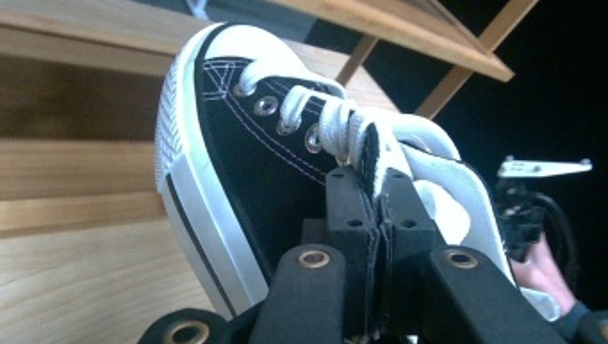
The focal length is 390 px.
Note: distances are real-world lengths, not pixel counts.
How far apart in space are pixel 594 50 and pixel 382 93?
0.72 metres

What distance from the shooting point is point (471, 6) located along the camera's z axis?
3.946 feet

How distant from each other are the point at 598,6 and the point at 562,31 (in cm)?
9.3

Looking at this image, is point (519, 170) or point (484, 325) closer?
point (484, 325)

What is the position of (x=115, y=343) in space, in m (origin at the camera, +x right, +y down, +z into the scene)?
(-0.109, 0.099, 0.226)

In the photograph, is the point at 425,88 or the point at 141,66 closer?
the point at 141,66

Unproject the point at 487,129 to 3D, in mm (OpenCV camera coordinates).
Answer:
(573, -133, 1174)

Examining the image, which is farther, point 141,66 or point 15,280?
point 141,66

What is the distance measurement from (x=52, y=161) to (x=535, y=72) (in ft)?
3.96

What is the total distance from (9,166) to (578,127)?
1213 millimetres

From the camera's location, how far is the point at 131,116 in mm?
349

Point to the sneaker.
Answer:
[254, 150]

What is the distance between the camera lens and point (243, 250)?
107mm

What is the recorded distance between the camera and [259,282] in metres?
0.10

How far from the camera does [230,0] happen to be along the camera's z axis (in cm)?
208.1

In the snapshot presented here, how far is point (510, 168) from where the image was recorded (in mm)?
417

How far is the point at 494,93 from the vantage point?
1.17 metres

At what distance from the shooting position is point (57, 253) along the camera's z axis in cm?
24.5
